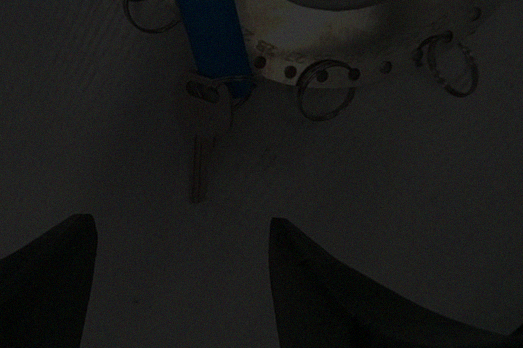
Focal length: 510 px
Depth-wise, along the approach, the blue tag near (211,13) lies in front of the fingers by 6.2 cm.
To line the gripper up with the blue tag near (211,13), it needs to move 0.8 cm right.
